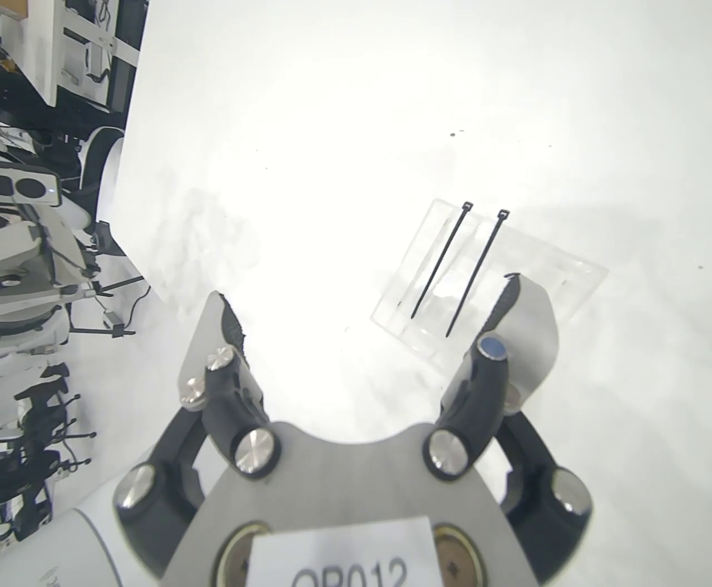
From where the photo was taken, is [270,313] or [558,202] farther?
[270,313]

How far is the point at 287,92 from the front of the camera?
0.838 feet

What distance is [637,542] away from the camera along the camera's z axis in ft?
0.47

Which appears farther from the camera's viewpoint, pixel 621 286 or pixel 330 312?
pixel 330 312

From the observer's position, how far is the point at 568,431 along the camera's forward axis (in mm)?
161

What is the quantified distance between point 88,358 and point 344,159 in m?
4.06

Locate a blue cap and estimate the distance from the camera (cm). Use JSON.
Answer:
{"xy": [493, 347], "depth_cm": 6.9}

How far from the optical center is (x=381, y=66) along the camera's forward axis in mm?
205

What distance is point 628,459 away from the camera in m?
0.15

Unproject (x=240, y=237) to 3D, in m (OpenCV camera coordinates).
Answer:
(-0.147, -0.053, 0.305)

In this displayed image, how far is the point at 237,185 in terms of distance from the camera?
0.993ft

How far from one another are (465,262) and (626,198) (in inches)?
3.52

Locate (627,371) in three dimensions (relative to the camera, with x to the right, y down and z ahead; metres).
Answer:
(0.156, 0.053, 0.147)

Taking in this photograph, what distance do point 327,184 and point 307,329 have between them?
146 millimetres

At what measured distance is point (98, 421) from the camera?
2779 millimetres

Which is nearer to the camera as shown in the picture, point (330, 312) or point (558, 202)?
point (558, 202)

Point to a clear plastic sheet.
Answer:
[572,266]

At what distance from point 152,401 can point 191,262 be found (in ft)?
8.56

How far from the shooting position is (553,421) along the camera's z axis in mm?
165
